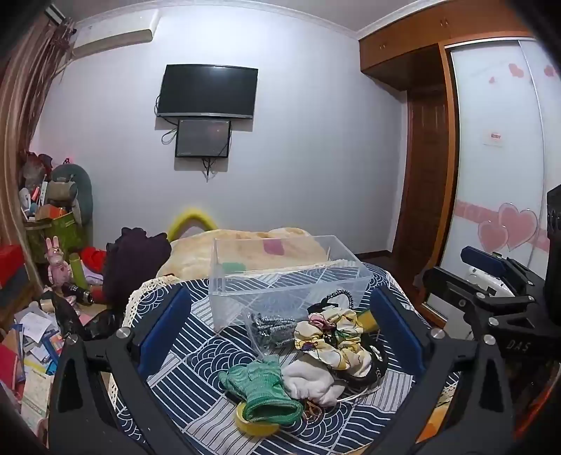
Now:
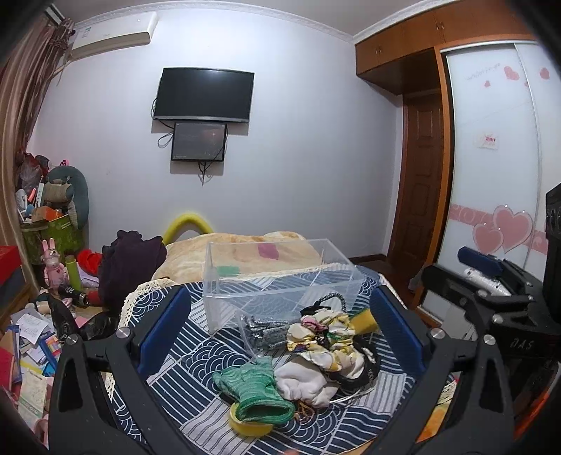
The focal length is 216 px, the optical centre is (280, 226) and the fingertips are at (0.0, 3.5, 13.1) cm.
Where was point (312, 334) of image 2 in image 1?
[320, 332]
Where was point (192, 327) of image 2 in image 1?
[197, 325]
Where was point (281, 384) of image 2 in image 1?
[288, 383]
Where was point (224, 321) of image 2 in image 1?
[230, 318]
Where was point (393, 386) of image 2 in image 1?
[400, 384]
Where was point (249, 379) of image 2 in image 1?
[256, 379]
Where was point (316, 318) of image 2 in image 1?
[324, 315]
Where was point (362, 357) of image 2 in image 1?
[369, 355]
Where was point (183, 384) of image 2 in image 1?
[189, 383]
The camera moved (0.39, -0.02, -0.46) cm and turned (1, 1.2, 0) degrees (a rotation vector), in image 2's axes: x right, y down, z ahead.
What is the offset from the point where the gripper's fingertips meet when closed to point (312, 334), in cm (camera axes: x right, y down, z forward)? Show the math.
In image 1: (320, 332)
Lens distortion: too large to triangulate
Estimated depth ≈ 23.9 cm
Right of the camera ≈ 3.9 cm
Down from the camera ≈ 13.3 cm
From the fingertips = (right, down, depth) - fingertips = (3.9, 13.3, 23.9) - (0.0, 3.5, 13.1) = (3.9, 9.8, 10.8) cm
Would the fingertips close on that exact spot? no
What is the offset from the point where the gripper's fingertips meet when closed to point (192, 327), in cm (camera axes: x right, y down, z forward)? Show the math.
In image 1: (197, 325)
Lens distortion: too large to triangulate
Estimated depth ≈ 28.9 cm
Right of the camera ≈ -13.8 cm
Down from the camera ≈ 15.7 cm
From the fingertips = (right, down, depth) - fingertips = (-13.8, 15.7, 28.9) - (0.0, 3.5, 13.1) = (-13.8, 12.2, 15.8) cm
Would the fingertips close on that exact spot? no
